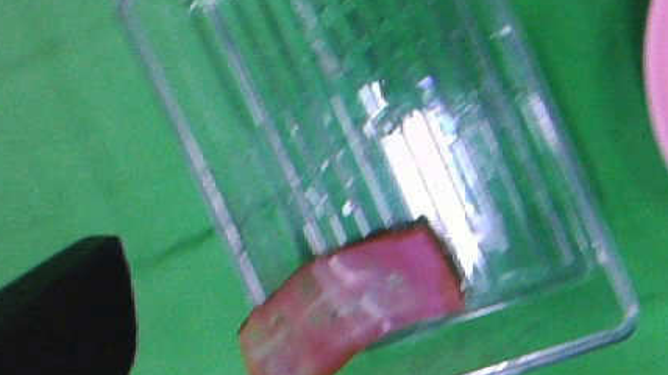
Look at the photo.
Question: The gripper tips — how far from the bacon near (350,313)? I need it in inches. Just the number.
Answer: 8.7

